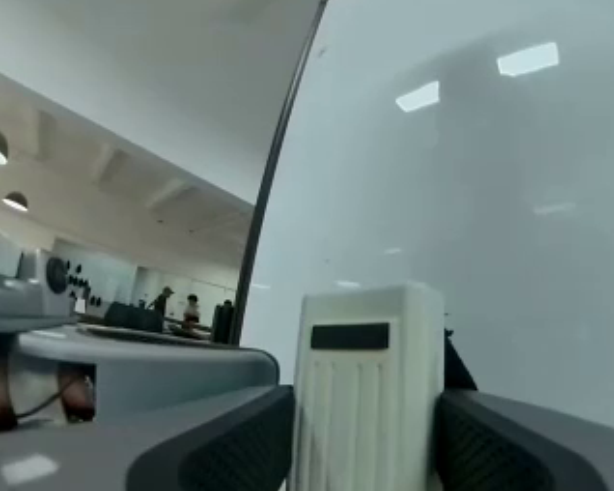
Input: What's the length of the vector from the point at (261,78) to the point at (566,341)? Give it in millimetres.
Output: ~3187mm
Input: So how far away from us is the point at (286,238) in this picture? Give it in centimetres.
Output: That's 29.0cm.
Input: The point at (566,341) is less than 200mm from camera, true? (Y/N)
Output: Y
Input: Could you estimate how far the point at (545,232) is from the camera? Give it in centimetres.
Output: 13.1cm, roughly.
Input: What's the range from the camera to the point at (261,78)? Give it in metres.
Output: Estimated at 2.729m.
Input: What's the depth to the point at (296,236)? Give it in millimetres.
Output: Maybe 281mm.
